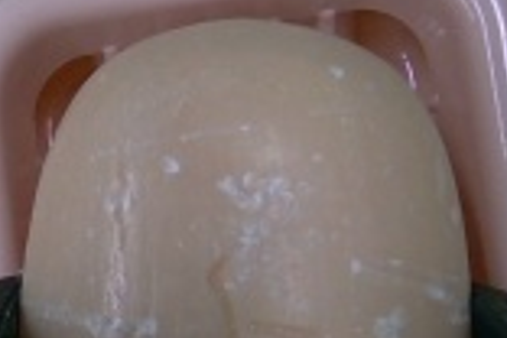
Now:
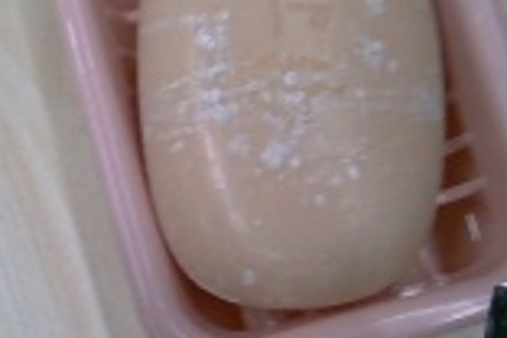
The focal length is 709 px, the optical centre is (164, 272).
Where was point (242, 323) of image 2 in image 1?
out of view
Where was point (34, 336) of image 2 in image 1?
out of view
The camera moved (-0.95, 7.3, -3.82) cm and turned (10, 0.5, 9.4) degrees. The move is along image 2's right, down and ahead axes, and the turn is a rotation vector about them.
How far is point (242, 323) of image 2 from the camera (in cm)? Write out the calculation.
Match in image 1: out of view, so can't triangulate
Depth by eye ≈ 13.8 cm
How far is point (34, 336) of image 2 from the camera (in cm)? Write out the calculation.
Match in image 1: out of view, so can't triangulate
Depth by eye ≈ 16.9 cm
